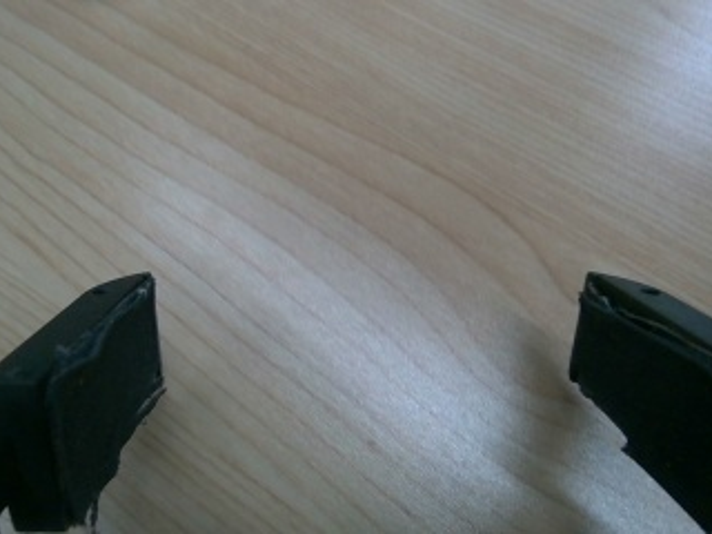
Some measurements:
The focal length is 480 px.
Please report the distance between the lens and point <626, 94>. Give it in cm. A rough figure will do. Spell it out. fifteen centimetres
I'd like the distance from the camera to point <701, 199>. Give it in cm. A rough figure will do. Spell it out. thirteen centimetres
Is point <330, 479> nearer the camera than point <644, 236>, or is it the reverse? point <330, 479>
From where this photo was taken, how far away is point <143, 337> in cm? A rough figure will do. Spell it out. eight centimetres
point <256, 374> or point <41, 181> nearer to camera point <256, 374>
